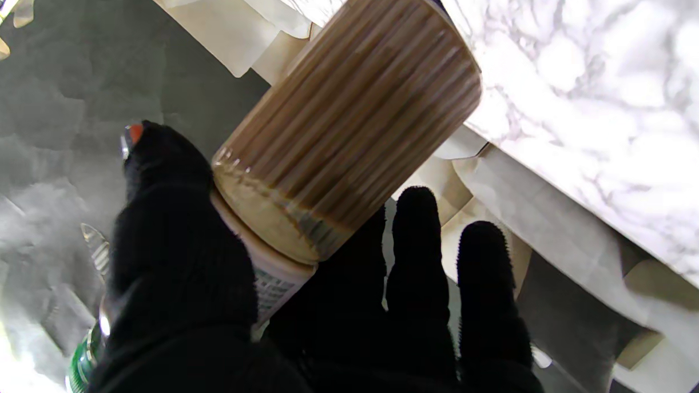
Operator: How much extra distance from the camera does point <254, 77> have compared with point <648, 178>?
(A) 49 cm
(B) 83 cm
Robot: A
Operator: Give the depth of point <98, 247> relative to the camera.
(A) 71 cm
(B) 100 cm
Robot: A
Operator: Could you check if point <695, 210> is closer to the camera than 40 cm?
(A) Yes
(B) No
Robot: A
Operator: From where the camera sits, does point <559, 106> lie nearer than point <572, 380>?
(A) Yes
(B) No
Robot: A
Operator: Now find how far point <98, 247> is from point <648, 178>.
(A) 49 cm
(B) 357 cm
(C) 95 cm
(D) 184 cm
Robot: C
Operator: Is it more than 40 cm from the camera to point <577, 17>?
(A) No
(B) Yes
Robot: A
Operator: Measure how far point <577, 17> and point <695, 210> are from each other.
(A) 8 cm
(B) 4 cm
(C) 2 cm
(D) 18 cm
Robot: D
